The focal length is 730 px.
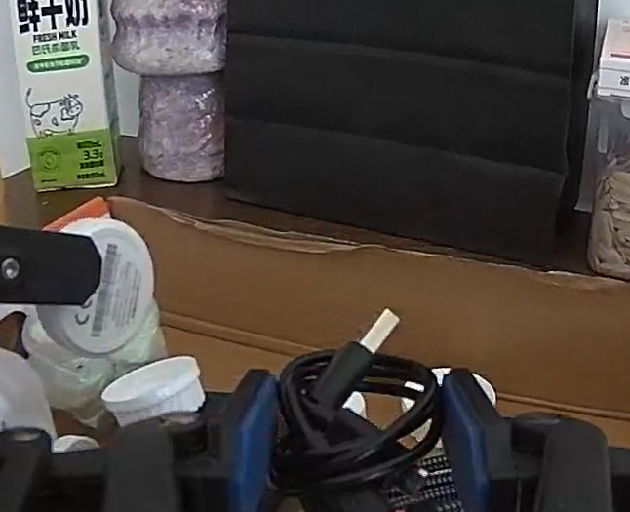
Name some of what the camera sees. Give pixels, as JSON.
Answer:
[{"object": "black cable coil", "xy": [347, 413]}]

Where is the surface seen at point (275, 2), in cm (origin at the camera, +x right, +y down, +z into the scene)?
(-2.9, -17.9, 49.4)

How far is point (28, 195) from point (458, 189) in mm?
355

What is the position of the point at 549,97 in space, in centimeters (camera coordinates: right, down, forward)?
(14.3, -9.6, 42.0)

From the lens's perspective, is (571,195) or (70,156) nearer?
(571,195)

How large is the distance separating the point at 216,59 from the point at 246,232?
238mm

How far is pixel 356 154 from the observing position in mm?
505

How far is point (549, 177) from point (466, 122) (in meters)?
0.065

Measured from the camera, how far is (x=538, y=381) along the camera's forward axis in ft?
1.062

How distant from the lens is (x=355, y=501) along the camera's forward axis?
0.452 ft

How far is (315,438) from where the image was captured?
0.140 meters

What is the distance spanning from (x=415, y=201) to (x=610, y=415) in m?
0.223

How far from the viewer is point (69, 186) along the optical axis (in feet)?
1.918

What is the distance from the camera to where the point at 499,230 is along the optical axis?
469 mm

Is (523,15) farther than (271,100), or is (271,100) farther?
(271,100)

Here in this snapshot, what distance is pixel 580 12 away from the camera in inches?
15.64

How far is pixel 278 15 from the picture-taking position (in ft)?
1.631

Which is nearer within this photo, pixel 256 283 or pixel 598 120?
pixel 256 283
